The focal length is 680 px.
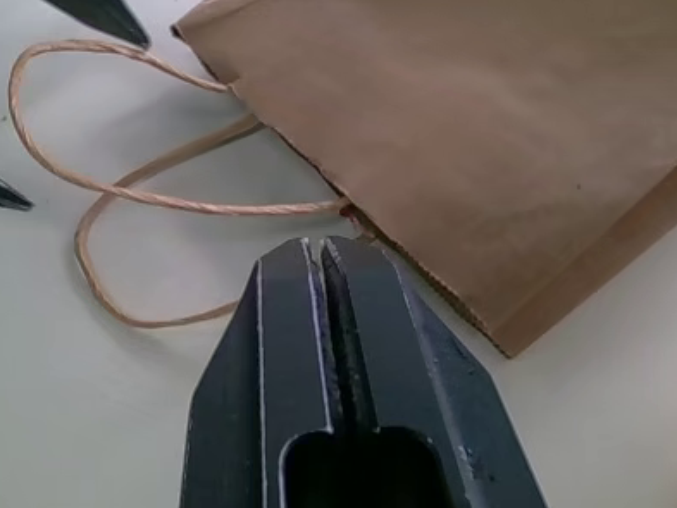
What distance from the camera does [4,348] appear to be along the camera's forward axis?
0.725 ft

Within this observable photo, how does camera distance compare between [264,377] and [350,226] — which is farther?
[350,226]

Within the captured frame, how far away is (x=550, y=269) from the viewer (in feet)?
0.690

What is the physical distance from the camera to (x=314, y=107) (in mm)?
260

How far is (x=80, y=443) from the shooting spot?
0.203 meters

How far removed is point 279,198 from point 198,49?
0.078 m

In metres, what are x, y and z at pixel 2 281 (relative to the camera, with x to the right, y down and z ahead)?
(-0.122, 0.010, 0.236)

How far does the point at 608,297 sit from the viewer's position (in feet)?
0.768

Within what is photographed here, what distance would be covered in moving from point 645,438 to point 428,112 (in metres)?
0.123

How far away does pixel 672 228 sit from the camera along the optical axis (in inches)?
9.71

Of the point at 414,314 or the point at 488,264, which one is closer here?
the point at 414,314

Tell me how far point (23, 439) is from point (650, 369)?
0.631 feet

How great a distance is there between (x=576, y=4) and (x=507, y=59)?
2.9 cm

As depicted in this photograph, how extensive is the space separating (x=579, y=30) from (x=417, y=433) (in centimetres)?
21.4

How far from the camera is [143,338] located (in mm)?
224

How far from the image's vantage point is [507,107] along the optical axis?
0.238 m

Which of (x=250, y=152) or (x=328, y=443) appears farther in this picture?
(x=250, y=152)

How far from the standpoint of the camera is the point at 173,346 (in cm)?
22.2

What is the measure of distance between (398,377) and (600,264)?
18.7 cm

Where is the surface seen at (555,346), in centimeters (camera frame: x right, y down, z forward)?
(6.7, 2.9, 22.3)

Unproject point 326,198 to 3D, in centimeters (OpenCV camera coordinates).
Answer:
(-0.5, -2.1, 26.2)
